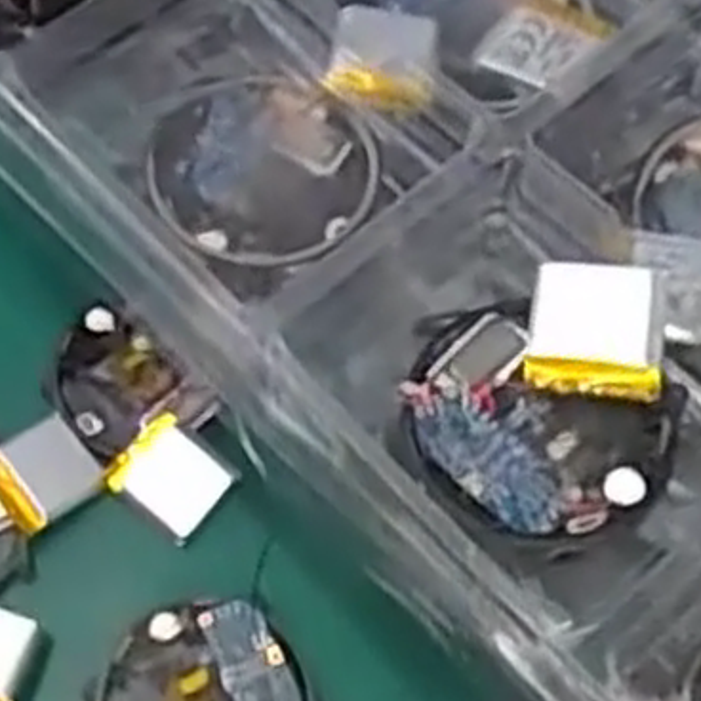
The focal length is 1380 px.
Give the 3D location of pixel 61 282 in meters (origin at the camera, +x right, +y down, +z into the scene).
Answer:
(-0.078, -0.018, 0.367)

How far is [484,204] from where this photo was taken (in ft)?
0.841

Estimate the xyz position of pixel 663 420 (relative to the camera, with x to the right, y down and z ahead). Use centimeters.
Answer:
(5.0, 1.1, 23.0)

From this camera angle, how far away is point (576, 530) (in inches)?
8.82

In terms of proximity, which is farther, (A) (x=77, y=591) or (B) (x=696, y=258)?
(A) (x=77, y=591)

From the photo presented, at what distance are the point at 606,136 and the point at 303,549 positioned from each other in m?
0.106

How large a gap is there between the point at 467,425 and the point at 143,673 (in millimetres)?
101

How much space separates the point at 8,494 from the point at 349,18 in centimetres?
12.6

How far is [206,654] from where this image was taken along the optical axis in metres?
0.288

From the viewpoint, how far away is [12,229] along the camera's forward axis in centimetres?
35.9

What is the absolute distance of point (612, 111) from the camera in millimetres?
273

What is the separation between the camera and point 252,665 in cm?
28.4

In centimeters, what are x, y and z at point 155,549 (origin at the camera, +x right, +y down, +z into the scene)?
(-4.3, 4.3, 30.1)

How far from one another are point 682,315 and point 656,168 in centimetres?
3.6

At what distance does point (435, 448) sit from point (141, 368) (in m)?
0.112

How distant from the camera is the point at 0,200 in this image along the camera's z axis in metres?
0.353

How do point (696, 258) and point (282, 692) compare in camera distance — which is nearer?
point (696, 258)

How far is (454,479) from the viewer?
226mm

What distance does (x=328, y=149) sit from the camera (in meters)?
0.276
